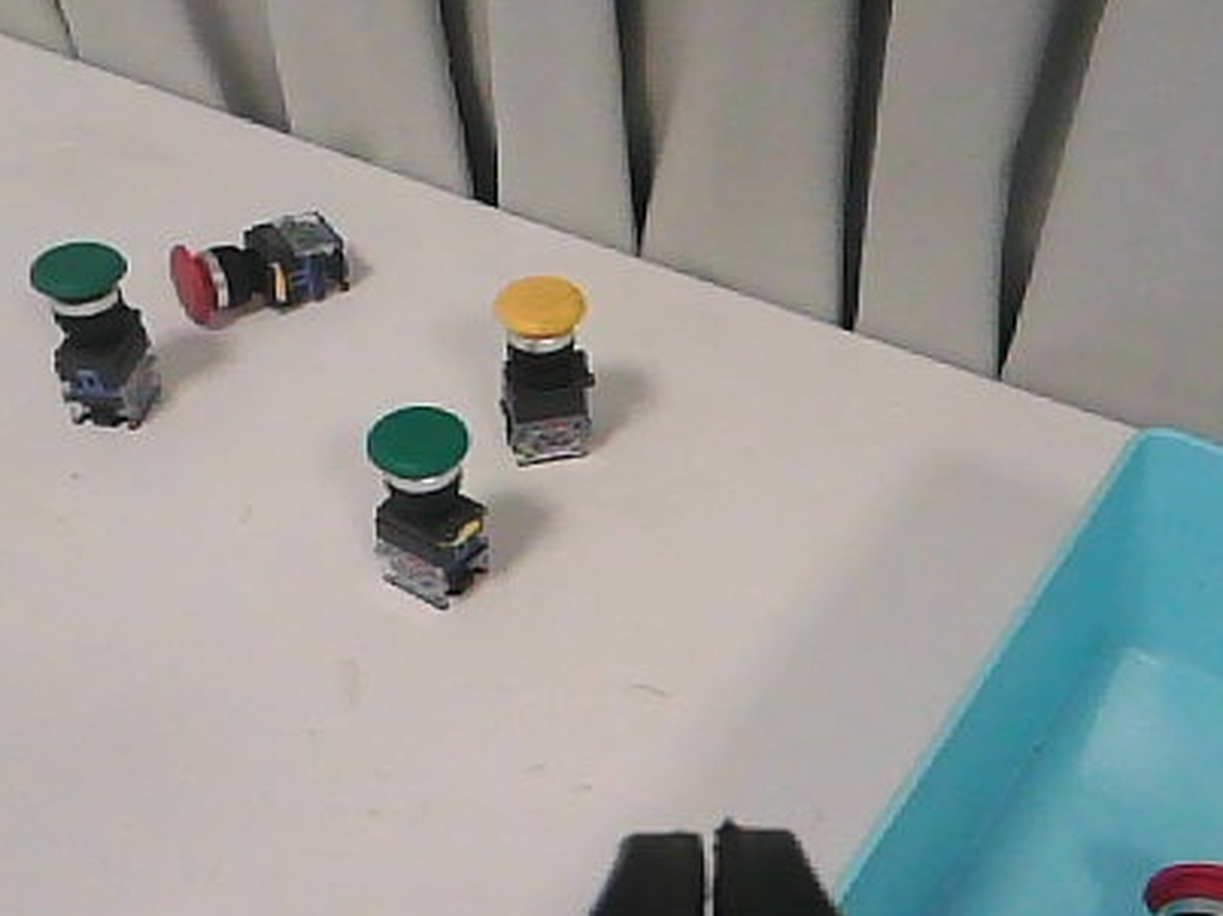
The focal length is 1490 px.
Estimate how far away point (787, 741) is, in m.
0.565
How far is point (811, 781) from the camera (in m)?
0.552
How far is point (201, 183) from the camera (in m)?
0.813
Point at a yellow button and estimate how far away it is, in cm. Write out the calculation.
Pixel: (541, 304)
Edges: (496, 307), (584, 307)
Span in pixels = 584 - 496 = 88 px
Physical span: about 3.7 cm
Distance = focal length * physical span / span in pixels = 1490 * 3.7 / 88 = 62.6 cm
